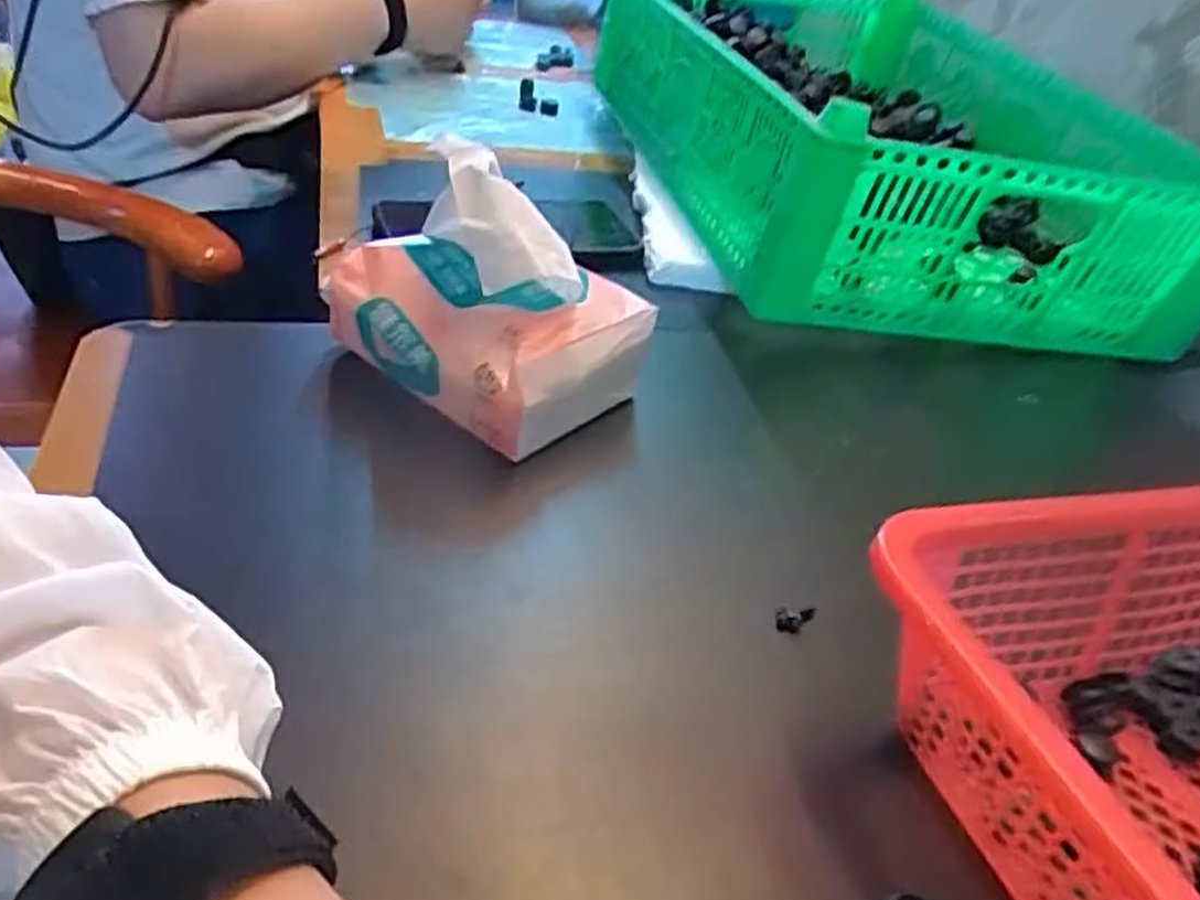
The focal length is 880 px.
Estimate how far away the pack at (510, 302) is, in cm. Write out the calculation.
Edge pixels: (346, 242), (559, 440)
Physical size ≈ 14.2 cm
Size in pixels = √((559 − 346)² + (440 − 242)²) = 291 px
Distance from the camera = focal length × physical size ÷ size in pixels = 880 × 14.2 ÷ 291 = 42.9 cm
